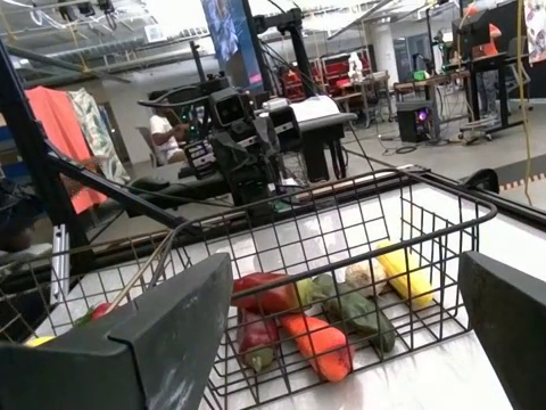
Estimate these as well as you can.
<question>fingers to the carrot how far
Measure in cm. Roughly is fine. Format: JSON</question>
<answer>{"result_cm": 23}</answer>
